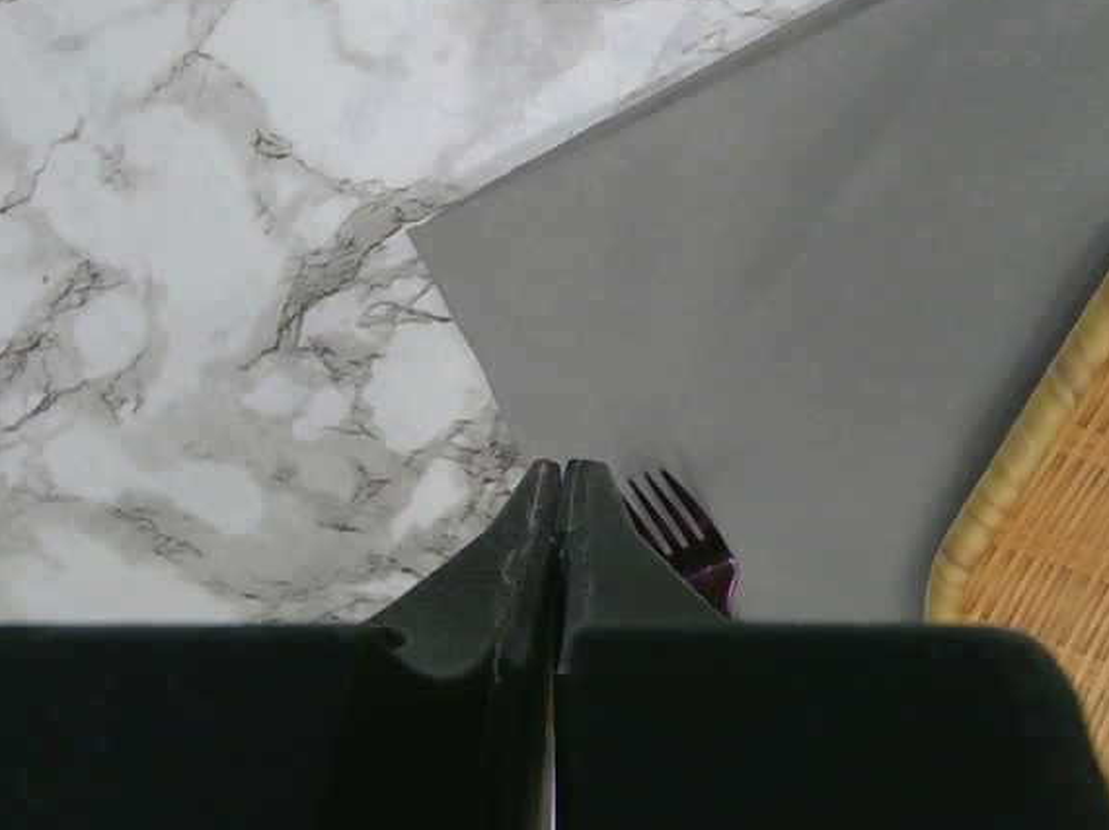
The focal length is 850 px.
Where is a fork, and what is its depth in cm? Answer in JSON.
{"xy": [687, 542], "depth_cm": 28.0}
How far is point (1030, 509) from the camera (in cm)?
24.1
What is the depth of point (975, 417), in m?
0.25
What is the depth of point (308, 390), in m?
0.30
